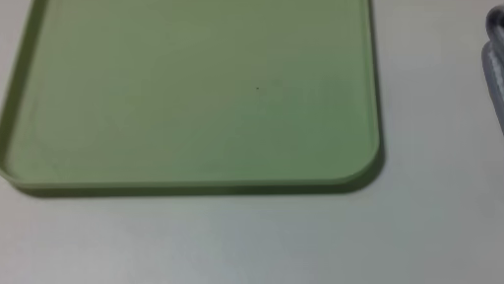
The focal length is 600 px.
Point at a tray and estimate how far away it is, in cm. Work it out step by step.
Position in the image: (161, 82)
Edges: (11, 82), (374, 82)
Span in the image = 374 - 11 = 363 px
True span ≈ 26.5 cm
Depth = focal length · true span / span in the image = 600 · 26.5 / 363 = 43.8 cm
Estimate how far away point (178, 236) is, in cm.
38.9
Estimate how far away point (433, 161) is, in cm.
41.3
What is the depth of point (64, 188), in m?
0.406
